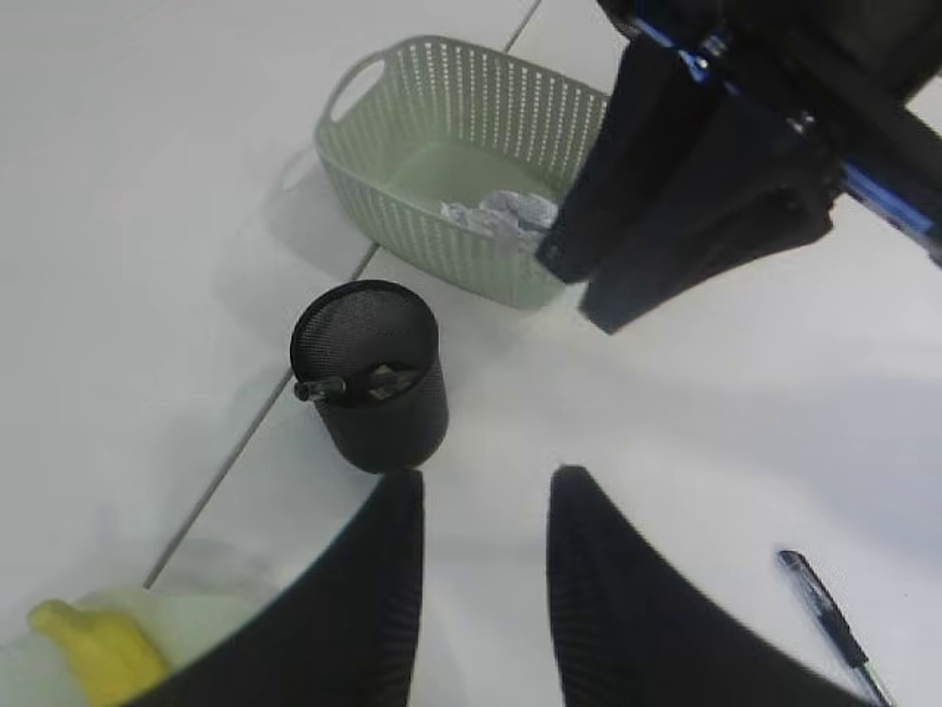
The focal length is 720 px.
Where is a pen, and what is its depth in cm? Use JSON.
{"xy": [826, 610], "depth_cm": 41.2}
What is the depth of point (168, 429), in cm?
49.4
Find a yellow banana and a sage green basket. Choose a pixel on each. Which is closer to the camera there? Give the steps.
Yellow banana: pixel (112, 662), depth ≈ 36.4 cm
Sage green basket: pixel (462, 121), depth ≈ 60.0 cm
Depths: 36.4 < 60.0
Closer: yellow banana
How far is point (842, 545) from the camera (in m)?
0.44
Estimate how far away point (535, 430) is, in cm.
48.2
